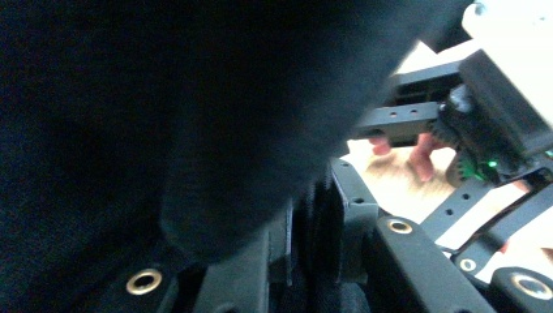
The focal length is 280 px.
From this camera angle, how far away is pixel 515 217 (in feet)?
0.400

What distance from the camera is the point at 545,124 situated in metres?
0.110

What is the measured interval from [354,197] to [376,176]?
0.146 metres

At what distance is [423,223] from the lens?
5.32 inches

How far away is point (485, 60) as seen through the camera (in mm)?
131

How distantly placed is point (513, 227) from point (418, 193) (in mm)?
94

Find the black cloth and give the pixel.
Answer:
(197, 131)

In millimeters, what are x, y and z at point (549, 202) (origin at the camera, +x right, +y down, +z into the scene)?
(117, 20, 120)

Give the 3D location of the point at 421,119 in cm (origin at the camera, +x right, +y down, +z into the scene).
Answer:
(7.6, -2.0, 14.8)

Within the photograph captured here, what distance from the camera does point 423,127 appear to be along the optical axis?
5.96 inches

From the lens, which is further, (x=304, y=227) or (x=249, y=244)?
(x=304, y=227)

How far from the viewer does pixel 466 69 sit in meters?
0.139

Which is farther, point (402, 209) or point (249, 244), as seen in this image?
point (402, 209)

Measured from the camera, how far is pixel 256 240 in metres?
0.065

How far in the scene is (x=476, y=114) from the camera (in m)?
0.138

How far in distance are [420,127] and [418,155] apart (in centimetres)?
7.1
